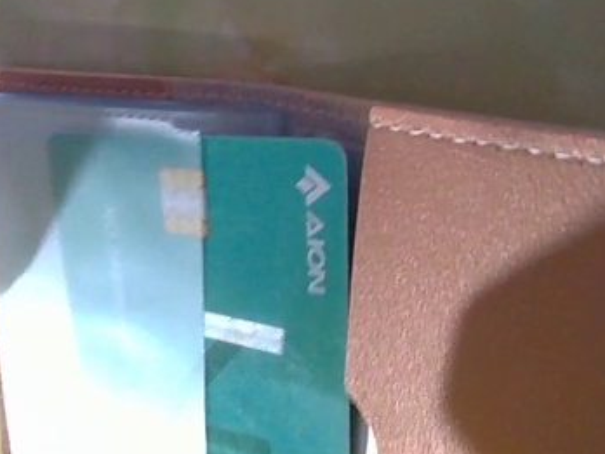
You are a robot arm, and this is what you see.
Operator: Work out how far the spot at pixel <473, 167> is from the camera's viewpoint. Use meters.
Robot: 0.086
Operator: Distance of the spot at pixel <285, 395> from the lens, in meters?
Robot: 0.105
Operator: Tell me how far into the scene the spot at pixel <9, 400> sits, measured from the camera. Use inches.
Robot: 5.8
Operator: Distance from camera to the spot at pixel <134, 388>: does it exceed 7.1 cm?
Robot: yes
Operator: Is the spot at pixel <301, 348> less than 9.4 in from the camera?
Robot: yes
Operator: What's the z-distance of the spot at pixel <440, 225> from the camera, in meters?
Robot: 0.088
